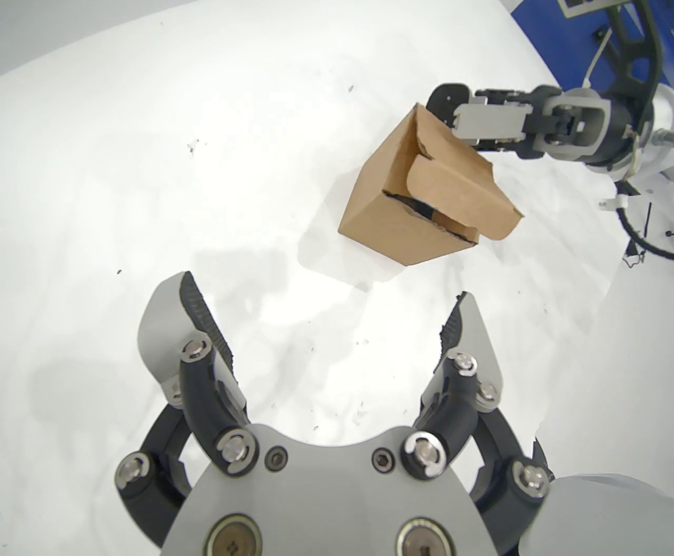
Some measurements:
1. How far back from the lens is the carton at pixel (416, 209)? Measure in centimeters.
approximately 17.7 centimeters
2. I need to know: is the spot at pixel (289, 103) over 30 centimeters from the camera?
no
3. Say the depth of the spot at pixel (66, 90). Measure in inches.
approximately 6.9 inches
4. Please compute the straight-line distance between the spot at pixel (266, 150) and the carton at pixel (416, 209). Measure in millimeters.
approximately 143 millimeters
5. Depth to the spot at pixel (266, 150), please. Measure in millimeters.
approximately 223 millimeters
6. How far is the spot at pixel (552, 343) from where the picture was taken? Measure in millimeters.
approximately 317 millimeters
